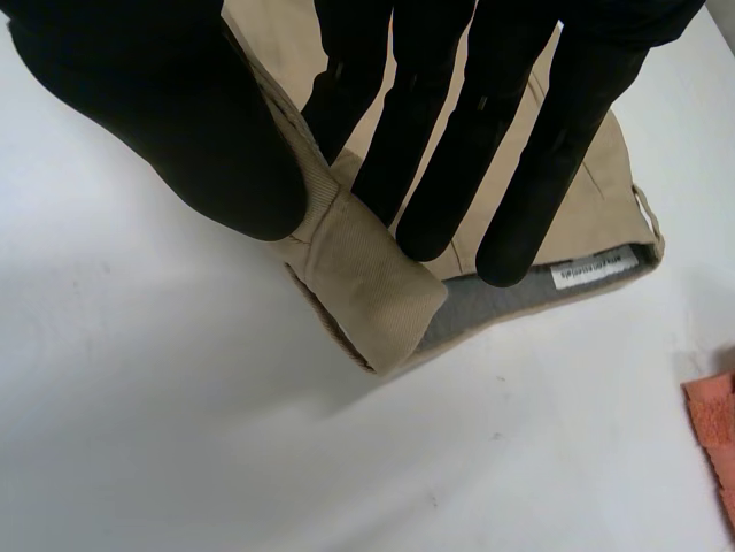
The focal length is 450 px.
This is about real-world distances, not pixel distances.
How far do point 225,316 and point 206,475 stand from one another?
72mm

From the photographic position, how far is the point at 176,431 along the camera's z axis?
20.0cm

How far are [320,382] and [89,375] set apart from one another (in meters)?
0.105

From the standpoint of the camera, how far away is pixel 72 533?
0.576 ft

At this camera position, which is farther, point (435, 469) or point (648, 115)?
point (648, 115)

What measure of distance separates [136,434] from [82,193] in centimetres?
11.6

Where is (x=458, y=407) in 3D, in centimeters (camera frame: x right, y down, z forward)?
(5.5, 7.8, 26.0)

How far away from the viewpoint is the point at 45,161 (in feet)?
0.705

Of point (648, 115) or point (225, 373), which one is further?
point (648, 115)

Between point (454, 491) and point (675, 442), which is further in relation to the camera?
point (675, 442)

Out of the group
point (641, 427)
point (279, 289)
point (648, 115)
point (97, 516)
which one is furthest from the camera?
point (648, 115)

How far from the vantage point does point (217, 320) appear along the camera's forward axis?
0.222 metres

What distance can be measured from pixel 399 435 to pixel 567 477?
0.118m

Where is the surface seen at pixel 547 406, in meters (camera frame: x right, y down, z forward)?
(0.116, 0.085, 0.285)

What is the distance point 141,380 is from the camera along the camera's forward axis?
0.660 ft

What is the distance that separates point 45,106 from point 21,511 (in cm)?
18.6

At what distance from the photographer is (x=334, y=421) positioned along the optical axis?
22.9 centimetres

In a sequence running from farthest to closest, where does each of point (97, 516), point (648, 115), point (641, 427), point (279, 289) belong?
1. point (648, 115)
2. point (641, 427)
3. point (279, 289)
4. point (97, 516)

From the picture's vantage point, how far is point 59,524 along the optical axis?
175mm

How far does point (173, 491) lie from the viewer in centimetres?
19.3

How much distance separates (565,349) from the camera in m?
0.307

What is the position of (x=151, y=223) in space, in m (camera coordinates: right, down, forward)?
(-0.105, -0.024, 0.224)

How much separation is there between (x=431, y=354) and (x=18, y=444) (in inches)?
7.71
